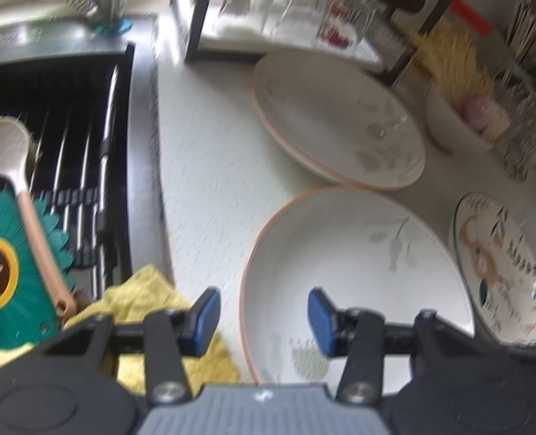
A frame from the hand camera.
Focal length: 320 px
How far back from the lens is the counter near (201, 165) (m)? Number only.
0.244

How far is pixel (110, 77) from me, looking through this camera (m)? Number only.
0.287

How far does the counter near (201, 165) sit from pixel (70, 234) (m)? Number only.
0.143

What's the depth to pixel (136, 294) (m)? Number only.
0.177

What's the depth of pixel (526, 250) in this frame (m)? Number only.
0.315

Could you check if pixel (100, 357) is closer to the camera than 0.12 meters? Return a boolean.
true

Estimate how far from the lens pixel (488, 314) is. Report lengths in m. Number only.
0.261

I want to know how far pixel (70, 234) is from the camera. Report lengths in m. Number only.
0.261

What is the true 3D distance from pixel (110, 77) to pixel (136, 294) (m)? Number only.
0.237

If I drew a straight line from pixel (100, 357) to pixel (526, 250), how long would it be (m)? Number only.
0.445

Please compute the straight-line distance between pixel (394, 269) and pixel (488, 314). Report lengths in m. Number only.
0.134

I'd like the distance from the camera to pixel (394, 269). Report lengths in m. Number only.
0.245

